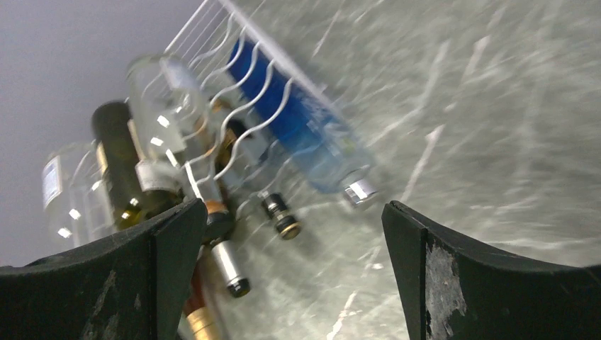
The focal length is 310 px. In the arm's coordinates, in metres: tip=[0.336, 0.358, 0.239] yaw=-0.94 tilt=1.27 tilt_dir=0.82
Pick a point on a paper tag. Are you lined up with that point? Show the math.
Paper tag: pixel (157, 173)
Where the gripper would land if lowered straight down: (411, 247)
Error right in the image ≈ -0.233 m
Error up in the image ≈ 0.080 m
Image right, in the arm's axes = (cos(yaw), sin(yaw)) = (cos(-0.94), sin(-0.94)) = (0.590, -0.808)
Image up, in the arm's axes = (-sin(yaw), cos(yaw)) = (0.808, 0.590)
Move = error right * image right + error up * image up = -0.233 * (0.590, -0.808) + 0.080 * (0.808, 0.590) = (-0.073, 0.235) m
New position = tip + move = (0.336, 0.358) + (-0.073, 0.235) = (0.263, 0.593) m
Distance to move = sqrt((-0.073)^2 + 0.235^2) = 0.246 m
Lined up (within 0.02 m)? 0.246 >= 0.02, so no
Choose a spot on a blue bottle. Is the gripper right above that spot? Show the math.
Blue bottle: pixel (316, 137)
Where the gripper would land if lowered straight down: (411, 247)
Error right in the image ≈ -0.075 m
Error up in the image ≈ 0.121 m
Image right, in the arm's axes = (cos(yaw), sin(yaw)) = (cos(-0.94), sin(-0.94)) = (0.590, -0.808)
Image up, in the arm's axes = (-sin(yaw), cos(yaw)) = (0.808, 0.590)
Move = error right * image right + error up * image up = -0.075 * (0.590, -0.808) + 0.121 * (0.808, 0.590) = (0.054, 0.132) m
New position = tip + move = (0.336, 0.358) + (0.054, 0.132) = (0.390, 0.490) m
Distance to move = sqrt(0.054^2 + 0.132^2) = 0.143 m
Lined up (within 0.02 m)? 0.143 >= 0.02, so no
